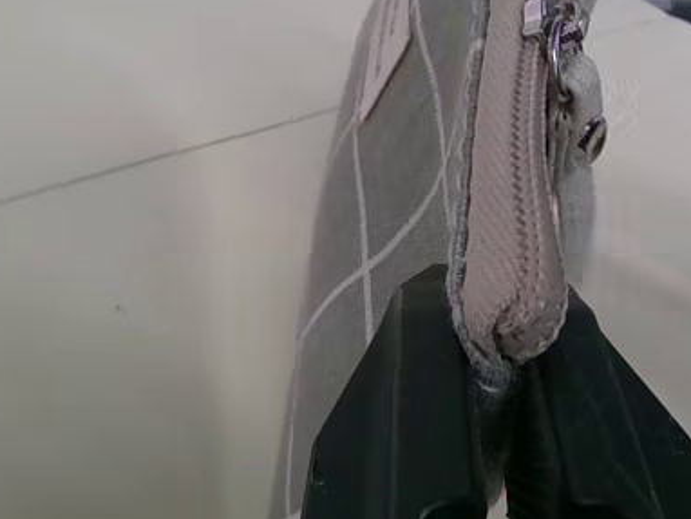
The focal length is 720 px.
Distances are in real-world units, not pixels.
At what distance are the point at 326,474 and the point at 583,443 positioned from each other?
0.074ft

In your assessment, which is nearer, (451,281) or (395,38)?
(451,281)

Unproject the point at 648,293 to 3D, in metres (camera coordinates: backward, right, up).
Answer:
(-0.273, 0.119, -0.014)

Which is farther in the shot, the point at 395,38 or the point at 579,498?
the point at 395,38

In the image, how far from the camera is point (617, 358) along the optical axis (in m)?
0.068

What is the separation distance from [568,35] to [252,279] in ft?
0.557

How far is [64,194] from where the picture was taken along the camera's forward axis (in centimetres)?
25.9

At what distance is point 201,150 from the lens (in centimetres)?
29.4

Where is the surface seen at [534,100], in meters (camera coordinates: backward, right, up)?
(-0.080, 0.022, 0.018)

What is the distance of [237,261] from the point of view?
0.815 feet

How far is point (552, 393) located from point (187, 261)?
193mm

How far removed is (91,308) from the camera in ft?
0.728

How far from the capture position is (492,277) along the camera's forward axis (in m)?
0.070

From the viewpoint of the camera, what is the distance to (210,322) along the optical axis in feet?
0.739

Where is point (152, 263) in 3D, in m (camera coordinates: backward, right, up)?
(-0.241, -0.063, -0.001)

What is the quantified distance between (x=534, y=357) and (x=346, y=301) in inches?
2.89

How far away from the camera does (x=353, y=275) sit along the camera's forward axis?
0.140 m

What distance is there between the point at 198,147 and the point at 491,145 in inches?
9.16

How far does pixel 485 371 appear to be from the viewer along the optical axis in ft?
0.230
